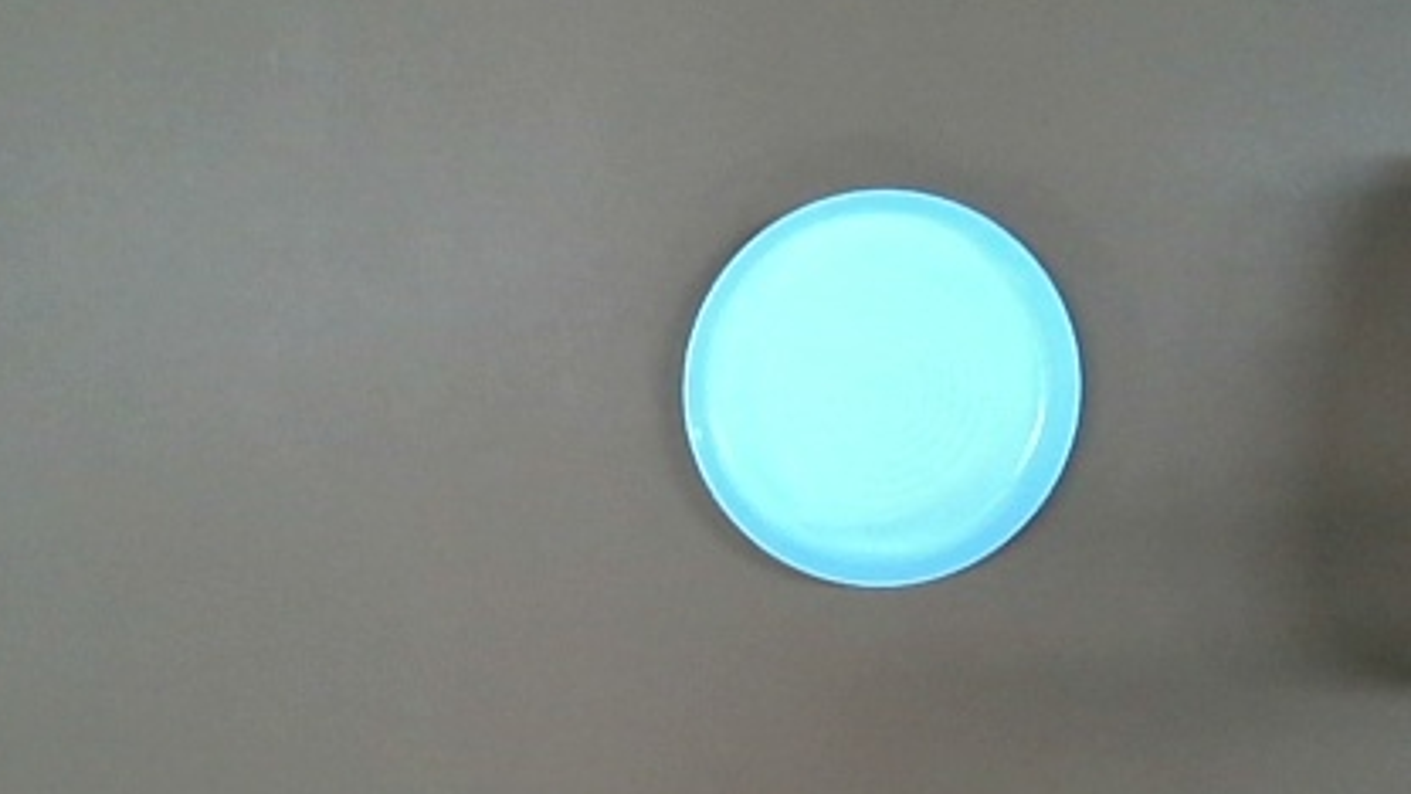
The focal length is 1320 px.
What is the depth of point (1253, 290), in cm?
62.6
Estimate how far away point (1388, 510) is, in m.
0.64
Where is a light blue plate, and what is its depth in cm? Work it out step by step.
Location: (883, 371)
Endpoints: (683, 388), (1080, 388)
Size in the image = 1080 - 683 = 397 px
True size: about 18.7 cm
Depth = focal length * true size / size in the image = 1320 * 18.7 / 397 = 62.2 cm
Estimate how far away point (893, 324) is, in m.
0.63
